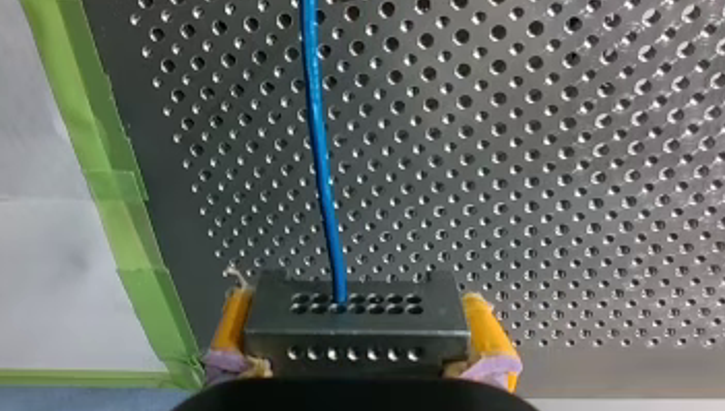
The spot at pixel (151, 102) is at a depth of 40.4 centimeters.
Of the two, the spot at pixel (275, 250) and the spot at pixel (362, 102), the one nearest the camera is the spot at pixel (362, 102).
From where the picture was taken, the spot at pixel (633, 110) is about 37.1 centimeters away.
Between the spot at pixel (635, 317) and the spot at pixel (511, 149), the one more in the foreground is the spot at pixel (511, 149).
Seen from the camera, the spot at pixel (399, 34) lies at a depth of 35.9 centimeters.
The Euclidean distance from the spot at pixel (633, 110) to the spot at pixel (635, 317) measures 17.0 centimeters.
